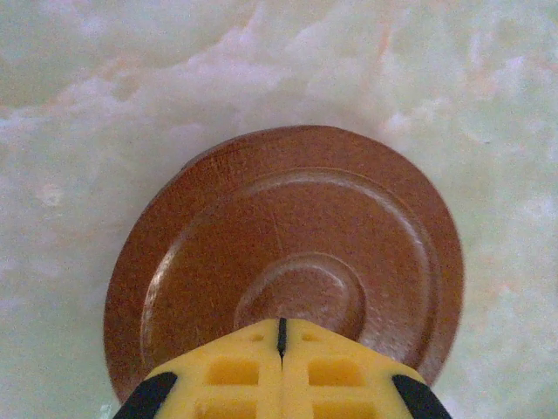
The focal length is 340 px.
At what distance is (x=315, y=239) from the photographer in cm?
9.6

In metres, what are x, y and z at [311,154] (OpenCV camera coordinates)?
(0.009, -0.014, 0.091)

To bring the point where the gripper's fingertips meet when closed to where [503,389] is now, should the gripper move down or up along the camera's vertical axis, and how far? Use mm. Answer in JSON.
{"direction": "down", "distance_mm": 46}

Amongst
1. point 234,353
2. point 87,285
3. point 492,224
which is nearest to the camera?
point 234,353

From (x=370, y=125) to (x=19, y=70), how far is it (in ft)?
0.30

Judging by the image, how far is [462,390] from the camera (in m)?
0.14

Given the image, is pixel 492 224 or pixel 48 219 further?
pixel 492 224

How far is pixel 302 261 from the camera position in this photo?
0.10 metres

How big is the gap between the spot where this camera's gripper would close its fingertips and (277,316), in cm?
0.4

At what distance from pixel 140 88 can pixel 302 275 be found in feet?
0.21

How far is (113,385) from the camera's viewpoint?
0.296 ft

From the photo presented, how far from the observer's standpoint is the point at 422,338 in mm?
114

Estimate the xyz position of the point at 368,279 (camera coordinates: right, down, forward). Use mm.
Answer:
(27, 21, 104)

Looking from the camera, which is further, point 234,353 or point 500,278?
point 500,278

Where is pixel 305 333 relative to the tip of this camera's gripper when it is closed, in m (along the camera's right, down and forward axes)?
(0.005, 0.000, -0.015)

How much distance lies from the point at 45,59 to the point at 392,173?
0.304ft

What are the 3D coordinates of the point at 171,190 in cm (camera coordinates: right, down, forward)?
(-2.7, -0.5, 8.5)

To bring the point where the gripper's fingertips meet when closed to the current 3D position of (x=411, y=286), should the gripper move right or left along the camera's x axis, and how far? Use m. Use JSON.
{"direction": "right", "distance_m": 0.041}

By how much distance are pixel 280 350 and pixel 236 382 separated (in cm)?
1.1

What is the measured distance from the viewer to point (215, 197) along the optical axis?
0.289 feet

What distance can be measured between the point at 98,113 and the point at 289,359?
0.241ft

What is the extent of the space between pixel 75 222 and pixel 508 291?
0.15 metres

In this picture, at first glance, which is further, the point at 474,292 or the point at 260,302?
the point at 474,292

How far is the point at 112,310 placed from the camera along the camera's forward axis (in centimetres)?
8.8

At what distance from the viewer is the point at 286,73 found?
0.312 feet

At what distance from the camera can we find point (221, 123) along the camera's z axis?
93 millimetres

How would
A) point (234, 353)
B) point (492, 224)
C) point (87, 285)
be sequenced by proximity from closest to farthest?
point (234, 353) → point (87, 285) → point (492, 224)
